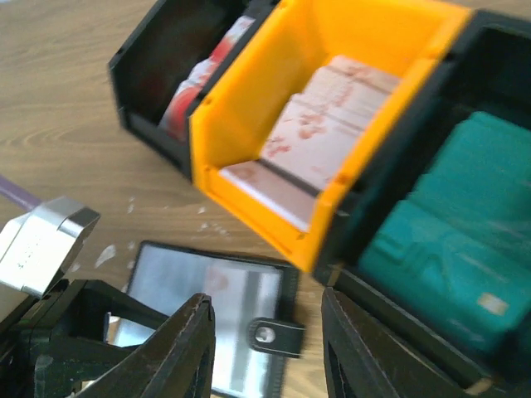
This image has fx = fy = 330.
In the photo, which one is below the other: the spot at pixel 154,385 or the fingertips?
In the photo, the spot at pixel 154,385 is below the fingertips.

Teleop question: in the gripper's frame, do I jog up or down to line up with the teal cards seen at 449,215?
Move down.

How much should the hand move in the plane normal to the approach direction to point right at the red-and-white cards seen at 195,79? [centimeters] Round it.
Go 7 cm left and 4 cm up.

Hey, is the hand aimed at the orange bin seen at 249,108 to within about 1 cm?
Nope.

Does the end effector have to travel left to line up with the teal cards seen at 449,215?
Nope.

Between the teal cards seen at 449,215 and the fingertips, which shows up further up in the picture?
The teal cards seen at 449,215 is further up in the picture.

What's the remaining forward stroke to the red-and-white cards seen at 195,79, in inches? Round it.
11 in from the fingertips.

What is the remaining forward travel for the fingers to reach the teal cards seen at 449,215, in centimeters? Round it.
11 cm forward.

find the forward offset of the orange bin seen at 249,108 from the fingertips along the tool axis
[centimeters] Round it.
Around 19 cm forward.

